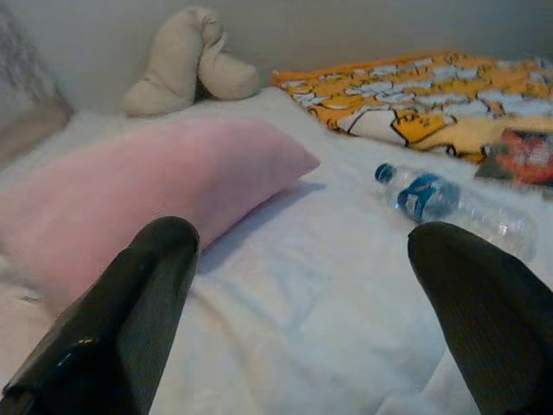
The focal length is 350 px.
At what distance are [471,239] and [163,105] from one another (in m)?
1.195

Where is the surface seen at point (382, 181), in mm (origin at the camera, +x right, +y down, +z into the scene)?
(150, -40, 524)

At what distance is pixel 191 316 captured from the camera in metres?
0.368

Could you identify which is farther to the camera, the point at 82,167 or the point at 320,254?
the point at 320,254

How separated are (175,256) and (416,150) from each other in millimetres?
658

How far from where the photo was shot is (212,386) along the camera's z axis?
1.028ft

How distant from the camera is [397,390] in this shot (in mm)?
304

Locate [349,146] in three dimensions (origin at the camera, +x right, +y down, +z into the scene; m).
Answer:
(0.141, -0.129, 0.727)

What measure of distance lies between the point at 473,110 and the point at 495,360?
0.867 m

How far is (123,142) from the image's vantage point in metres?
0.403

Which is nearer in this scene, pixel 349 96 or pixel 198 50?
pixel 349 96

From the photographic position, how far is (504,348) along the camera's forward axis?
68 millimetres

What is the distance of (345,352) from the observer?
32.2 cm

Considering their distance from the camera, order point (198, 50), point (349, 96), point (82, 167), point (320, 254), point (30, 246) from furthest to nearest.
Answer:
point (198, 50), point (349, 96), point (320, 254), point (82, 167), point (30, 246)

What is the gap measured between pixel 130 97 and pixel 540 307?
1271mm

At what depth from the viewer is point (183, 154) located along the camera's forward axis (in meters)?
0.388

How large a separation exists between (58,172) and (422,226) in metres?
0.391

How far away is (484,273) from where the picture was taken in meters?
0.074

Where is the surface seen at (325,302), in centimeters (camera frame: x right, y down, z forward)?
(4.6, 9.7, 36.8)

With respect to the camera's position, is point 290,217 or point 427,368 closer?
point 427,368

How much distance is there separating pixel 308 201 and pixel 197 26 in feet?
2.924

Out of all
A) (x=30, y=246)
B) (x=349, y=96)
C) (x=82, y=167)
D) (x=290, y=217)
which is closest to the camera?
(x=30, y=246)

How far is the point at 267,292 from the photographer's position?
385 millimetres
